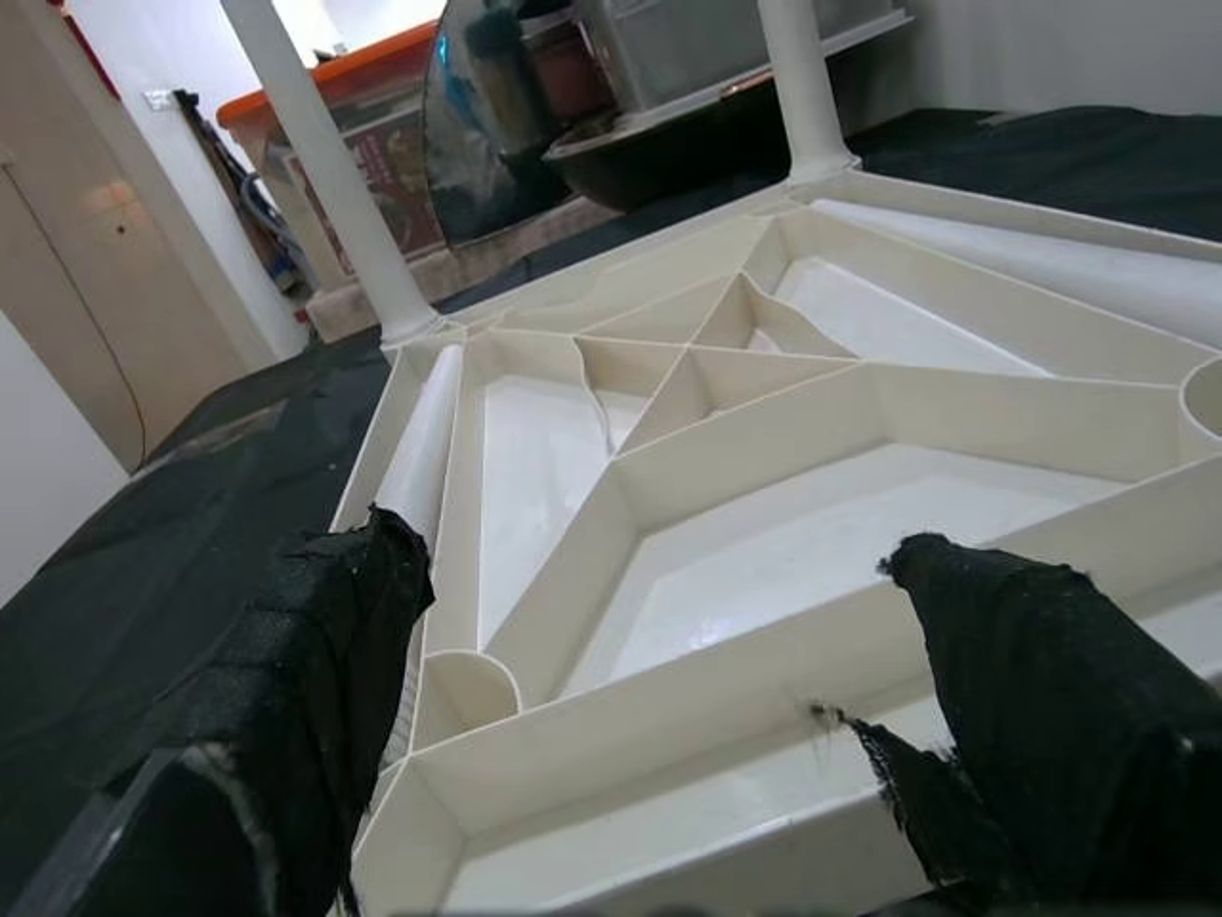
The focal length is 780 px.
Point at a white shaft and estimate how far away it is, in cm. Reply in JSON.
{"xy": [392, 291], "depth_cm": 57.1}
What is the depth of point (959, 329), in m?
0.346
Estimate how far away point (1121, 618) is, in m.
0.072
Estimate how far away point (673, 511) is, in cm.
29.2
